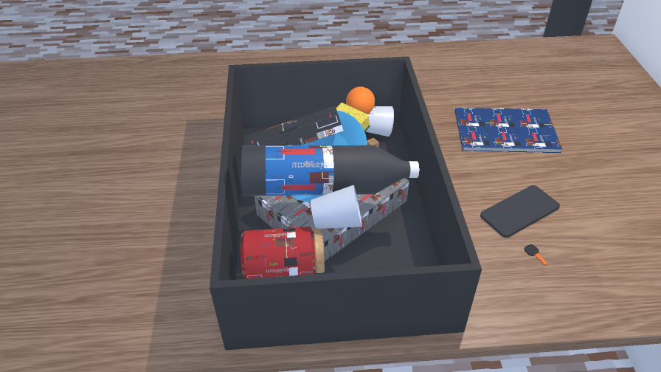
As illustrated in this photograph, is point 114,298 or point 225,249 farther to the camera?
point 114,298

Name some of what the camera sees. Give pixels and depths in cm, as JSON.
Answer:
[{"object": "bottle", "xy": [320, 170], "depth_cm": 97.2}, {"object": "phone", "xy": [519, 210], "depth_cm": 115.9}, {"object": "book", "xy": [507, 130], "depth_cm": 134.2}, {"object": "box", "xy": [299, 130], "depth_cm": 108.6}]

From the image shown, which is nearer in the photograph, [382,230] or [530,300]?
[530,300]

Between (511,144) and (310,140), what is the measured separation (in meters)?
0.495

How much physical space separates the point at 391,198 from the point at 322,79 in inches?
13.29

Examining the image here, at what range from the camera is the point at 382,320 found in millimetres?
922

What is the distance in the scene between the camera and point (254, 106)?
1.327 m

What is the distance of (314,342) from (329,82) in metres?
0.603

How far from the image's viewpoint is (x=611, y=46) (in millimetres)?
1634

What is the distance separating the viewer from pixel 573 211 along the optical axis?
1168 millimetres

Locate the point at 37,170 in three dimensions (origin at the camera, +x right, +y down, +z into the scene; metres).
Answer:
(-0.647, -0.035, 1.269)

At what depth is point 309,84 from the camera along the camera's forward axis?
129.7 cm

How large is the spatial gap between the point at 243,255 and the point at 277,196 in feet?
0.669

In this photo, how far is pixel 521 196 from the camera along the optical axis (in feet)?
3.897

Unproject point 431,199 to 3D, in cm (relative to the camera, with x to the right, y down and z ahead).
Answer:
(19.3, 2.6, 109.0)

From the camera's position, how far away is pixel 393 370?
66.27 inches

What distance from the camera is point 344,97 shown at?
132.8 cm

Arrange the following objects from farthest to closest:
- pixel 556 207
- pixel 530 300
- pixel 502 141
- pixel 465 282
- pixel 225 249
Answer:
1. pixel 502 141
2. pixel 556 207
3. pixel 530 300
4. pixel 225 249
5. pixel 465 282
